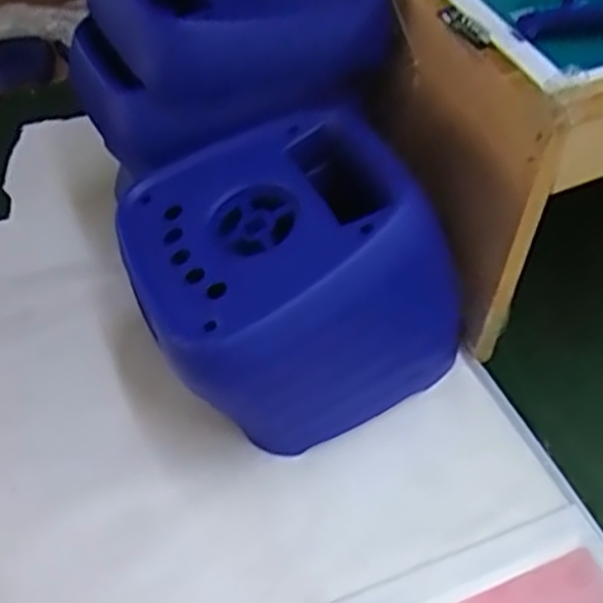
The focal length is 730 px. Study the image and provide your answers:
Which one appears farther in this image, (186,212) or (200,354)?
(186,212)

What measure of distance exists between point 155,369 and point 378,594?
221mm

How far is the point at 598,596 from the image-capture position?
410 millimetres

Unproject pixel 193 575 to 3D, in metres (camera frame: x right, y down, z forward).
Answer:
(-0.064, 0.162, 0.410)

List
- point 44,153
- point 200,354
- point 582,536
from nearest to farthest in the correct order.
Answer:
point 200,354, point 582,536, point 44,153

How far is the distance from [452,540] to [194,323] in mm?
206

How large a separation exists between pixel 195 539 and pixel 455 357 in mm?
227

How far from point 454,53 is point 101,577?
0.374m

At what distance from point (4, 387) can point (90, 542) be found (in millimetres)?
144

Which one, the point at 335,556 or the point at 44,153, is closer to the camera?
the point at 335,556

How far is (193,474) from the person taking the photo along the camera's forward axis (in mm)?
460

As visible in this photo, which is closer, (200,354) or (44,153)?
(200,354)

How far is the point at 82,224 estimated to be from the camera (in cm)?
61.5

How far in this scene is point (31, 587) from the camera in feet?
1.334

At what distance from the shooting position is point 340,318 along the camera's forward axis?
415mm

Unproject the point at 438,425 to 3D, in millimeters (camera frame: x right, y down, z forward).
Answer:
(93, 85, 492)

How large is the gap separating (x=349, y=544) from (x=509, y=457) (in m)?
0.129

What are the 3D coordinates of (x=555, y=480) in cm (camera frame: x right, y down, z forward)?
(16.5, 11.8, 47.0)

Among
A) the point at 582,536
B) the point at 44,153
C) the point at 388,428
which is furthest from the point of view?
the point at 44,153

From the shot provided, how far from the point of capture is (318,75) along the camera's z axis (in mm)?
492

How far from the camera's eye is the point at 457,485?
0.462m

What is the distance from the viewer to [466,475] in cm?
46.8

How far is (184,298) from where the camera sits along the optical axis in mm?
409
